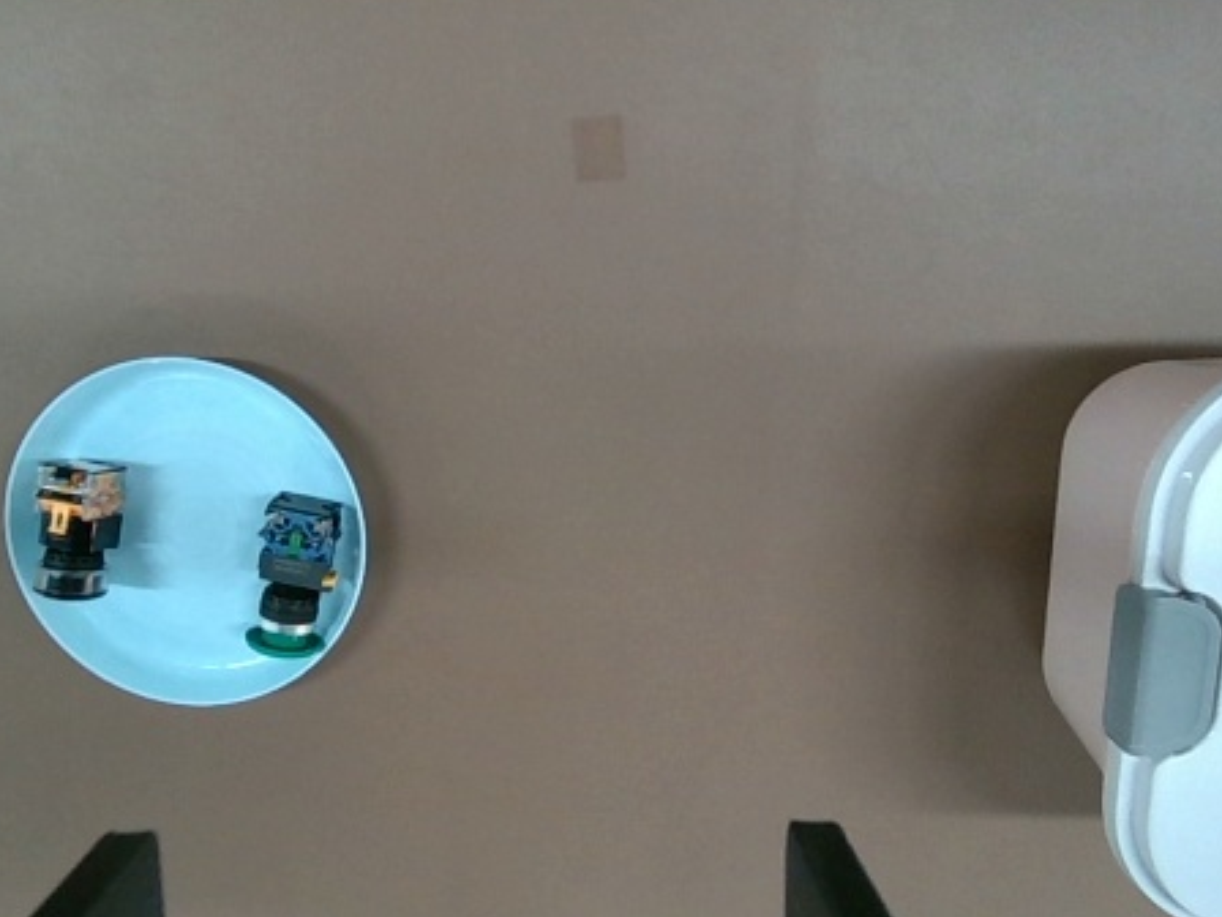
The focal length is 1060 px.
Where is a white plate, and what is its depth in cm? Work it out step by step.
Location: (208, 440)
Edges: (6, 532), (364, 532)
Size in the image = 364 - 6 = 358 px
True size: about 17.9 cm
Depth = focal length * true size / size in the image = 1060 * 17.9 / 358 = 53.0 cm
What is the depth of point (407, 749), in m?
0.57
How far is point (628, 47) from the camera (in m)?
0.48
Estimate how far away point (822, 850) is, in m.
0.14
